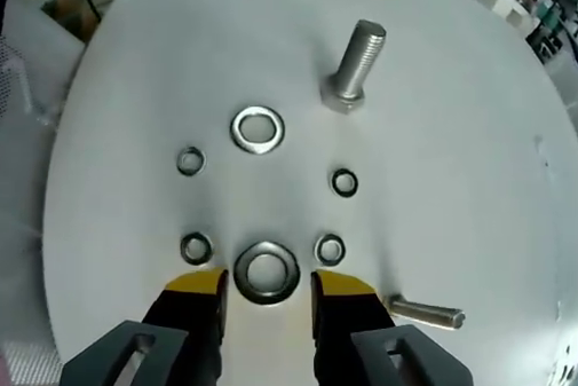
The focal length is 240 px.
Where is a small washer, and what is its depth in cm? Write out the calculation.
Position in the image: (345, 183)
Opposite edges: (344, 168), (344, 197)
Apparent size = 197 - 168 = 29 px
True size ~ 1.8 cm
Distance from the camera = focal length * true size / apparent size = 240 * 1.8 / 29 = 14.9 cm
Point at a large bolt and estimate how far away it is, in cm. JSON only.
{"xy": [342, 89], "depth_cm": 14.9}
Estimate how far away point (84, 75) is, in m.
0.179
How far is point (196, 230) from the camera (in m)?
0.132
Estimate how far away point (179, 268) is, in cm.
12.3
